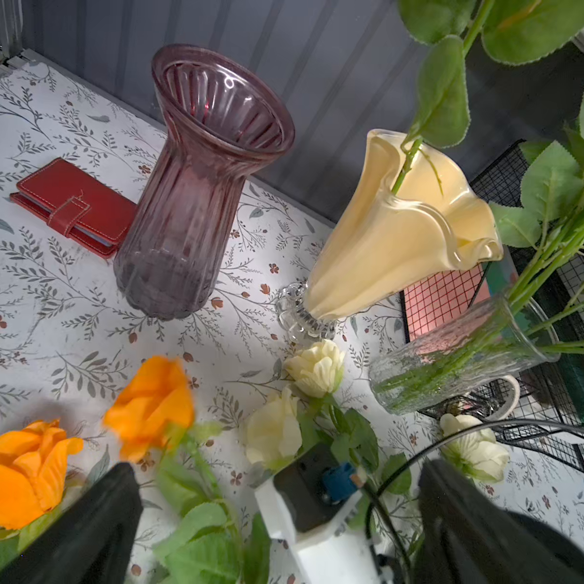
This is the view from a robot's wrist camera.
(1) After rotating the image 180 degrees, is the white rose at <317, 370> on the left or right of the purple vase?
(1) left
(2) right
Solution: (1) left
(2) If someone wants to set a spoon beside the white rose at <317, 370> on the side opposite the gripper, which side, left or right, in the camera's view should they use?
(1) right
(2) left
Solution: (1) right
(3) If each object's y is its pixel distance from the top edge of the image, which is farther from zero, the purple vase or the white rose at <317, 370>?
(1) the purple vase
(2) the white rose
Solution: (2) the white rose
